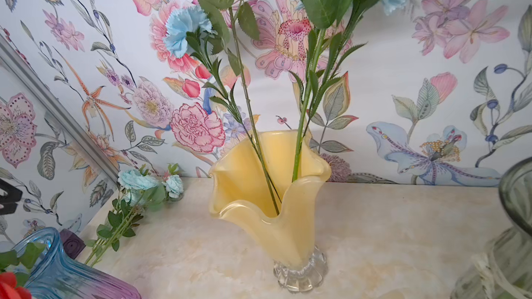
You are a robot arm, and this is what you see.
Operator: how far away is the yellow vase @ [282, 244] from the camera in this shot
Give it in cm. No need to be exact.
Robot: ~30 cm
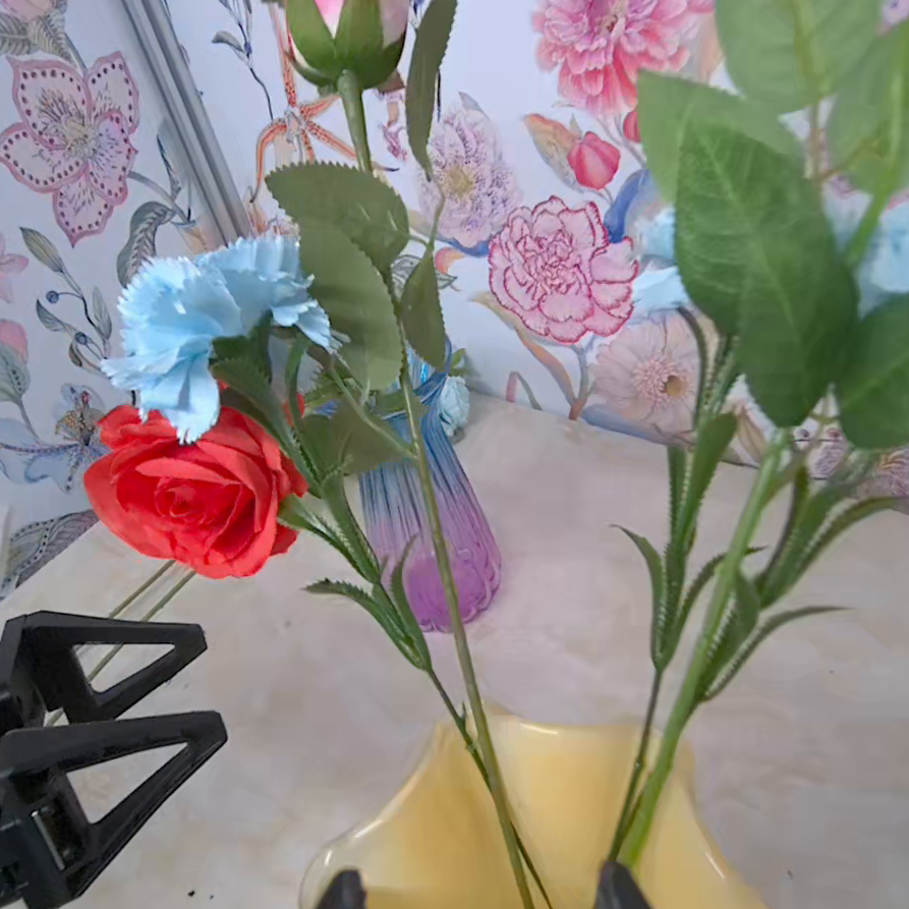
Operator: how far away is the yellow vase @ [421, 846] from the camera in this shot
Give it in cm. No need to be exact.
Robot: ~24 cm
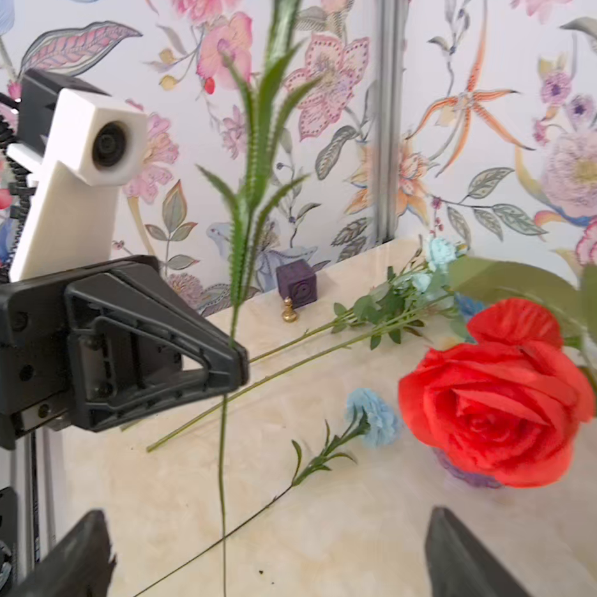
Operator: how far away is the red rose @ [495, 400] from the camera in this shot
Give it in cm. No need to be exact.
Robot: ~20 cm
